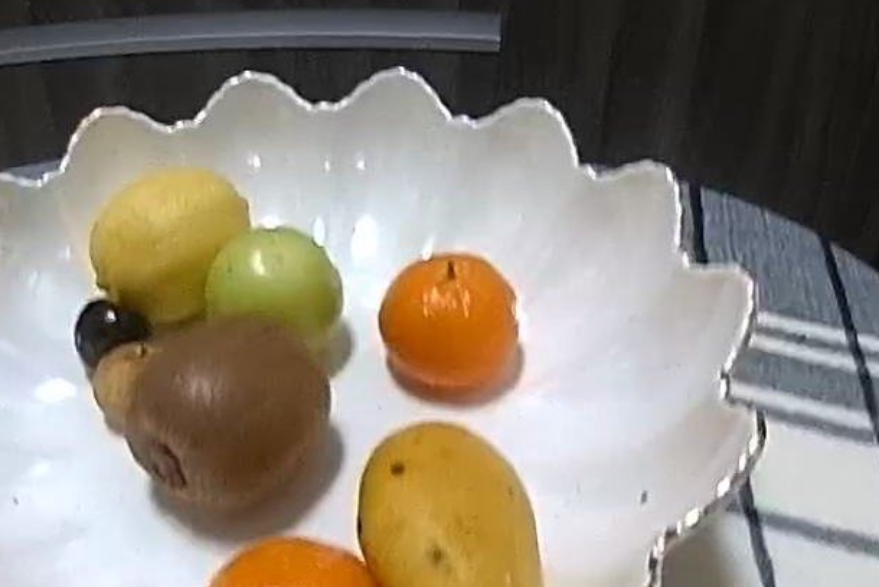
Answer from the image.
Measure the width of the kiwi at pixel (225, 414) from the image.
About 0.054 meters

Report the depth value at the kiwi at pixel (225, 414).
About 0.237 meters

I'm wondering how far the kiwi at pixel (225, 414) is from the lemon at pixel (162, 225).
About 0.095 meters

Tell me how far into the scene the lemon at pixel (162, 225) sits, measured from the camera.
About 0.293 meters

